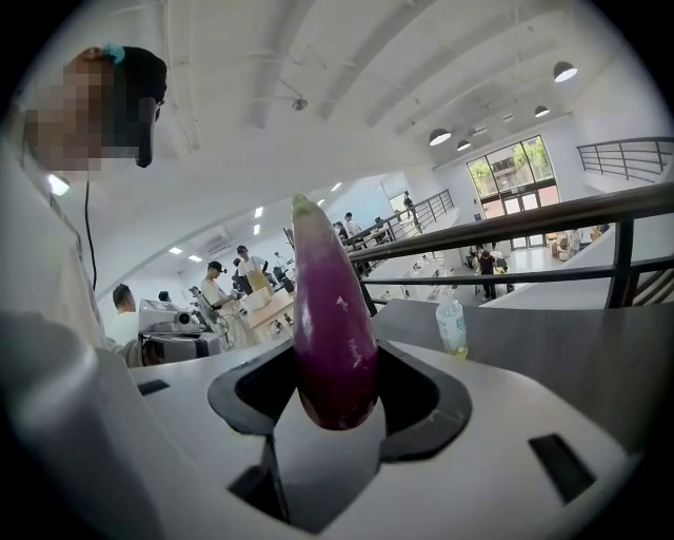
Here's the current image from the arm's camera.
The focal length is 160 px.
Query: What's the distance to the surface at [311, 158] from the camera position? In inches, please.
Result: 97.0 in
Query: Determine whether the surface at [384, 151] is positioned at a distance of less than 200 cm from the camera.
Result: no
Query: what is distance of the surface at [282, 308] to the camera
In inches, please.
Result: 64.0 in
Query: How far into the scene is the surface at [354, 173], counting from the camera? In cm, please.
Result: 295.1 cm
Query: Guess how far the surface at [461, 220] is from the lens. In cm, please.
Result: 462.3 cm
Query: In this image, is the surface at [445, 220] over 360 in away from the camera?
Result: no
